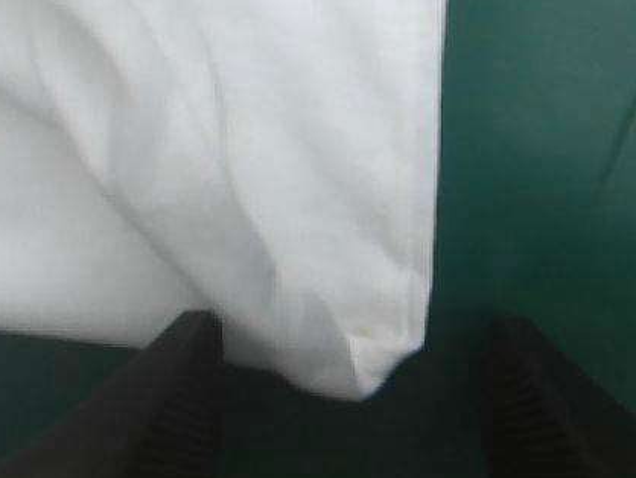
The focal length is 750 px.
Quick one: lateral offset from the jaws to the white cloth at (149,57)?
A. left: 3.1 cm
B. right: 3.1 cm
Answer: A
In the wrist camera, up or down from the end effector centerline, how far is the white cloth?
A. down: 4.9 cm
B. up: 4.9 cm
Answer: B
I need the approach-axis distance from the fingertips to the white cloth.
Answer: 0.9 cm.
